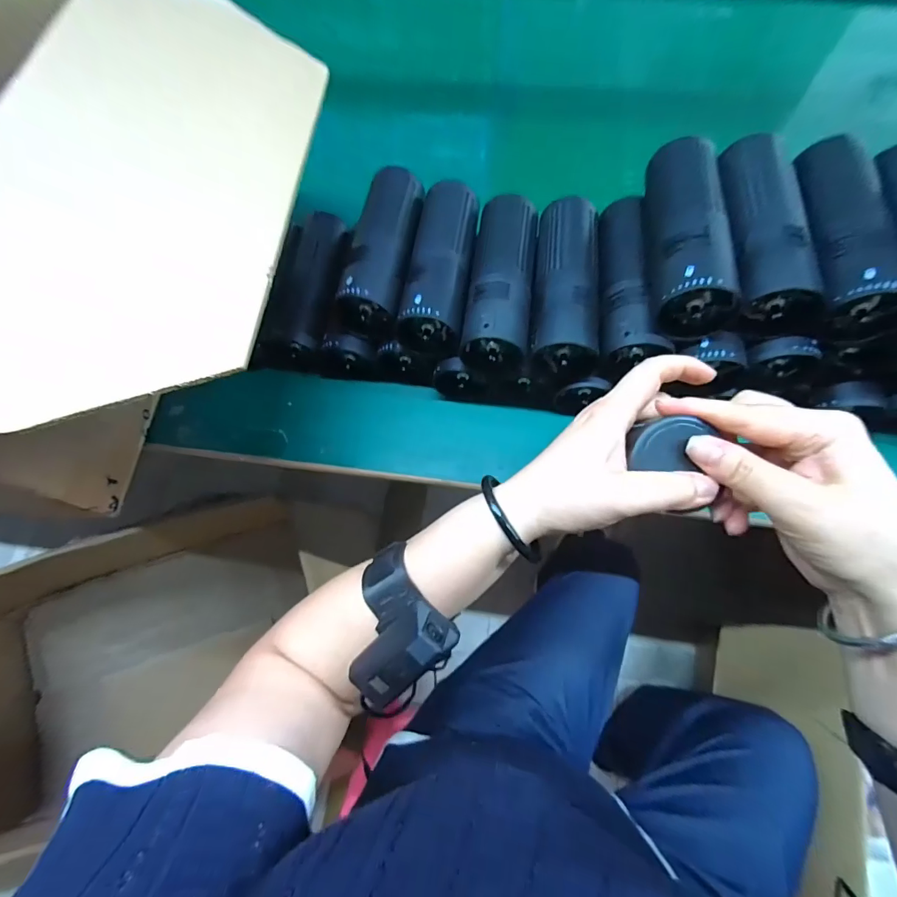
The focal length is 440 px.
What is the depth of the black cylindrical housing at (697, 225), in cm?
34.1
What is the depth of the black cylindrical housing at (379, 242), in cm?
41.5
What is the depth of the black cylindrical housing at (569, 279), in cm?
38.9
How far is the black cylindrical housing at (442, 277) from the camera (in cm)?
40.1
